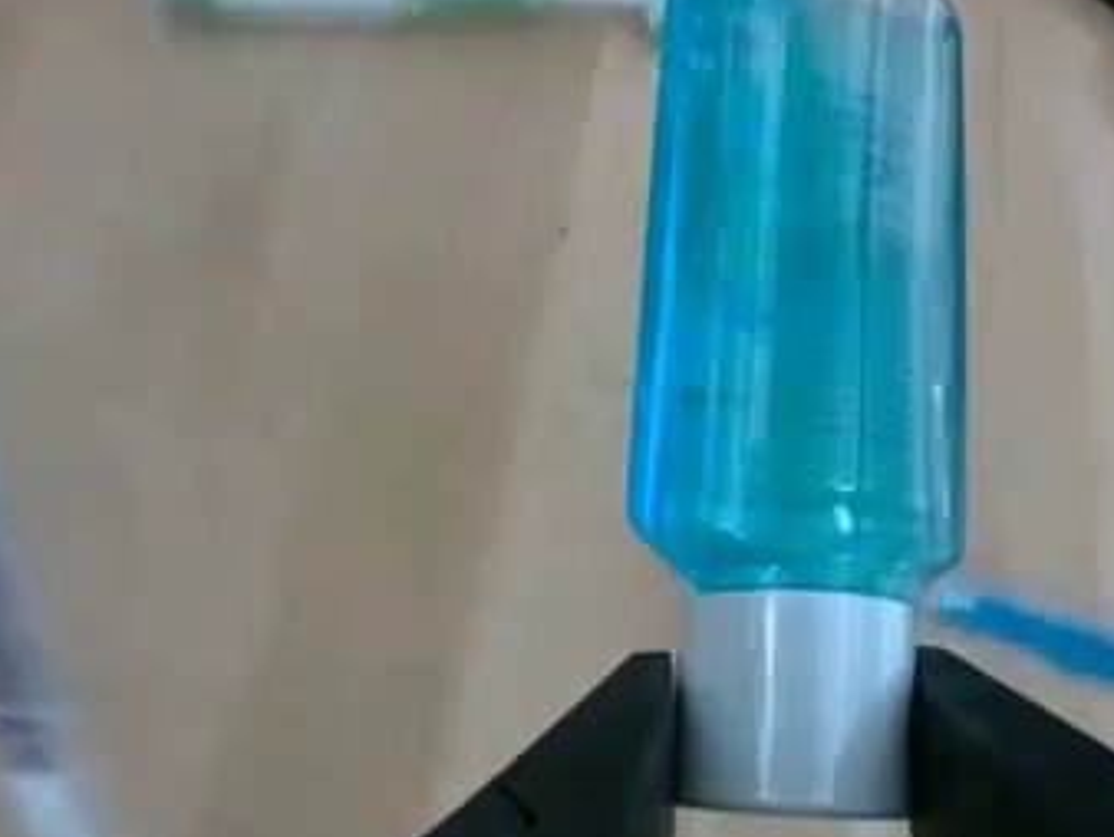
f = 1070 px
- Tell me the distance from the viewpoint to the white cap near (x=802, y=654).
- Approximately 9.2cm.
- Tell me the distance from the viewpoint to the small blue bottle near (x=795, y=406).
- Approximately 9.5cm.
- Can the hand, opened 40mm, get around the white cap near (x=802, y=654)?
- Yep.
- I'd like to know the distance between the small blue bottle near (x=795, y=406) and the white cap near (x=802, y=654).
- Approximately 2.2cm.
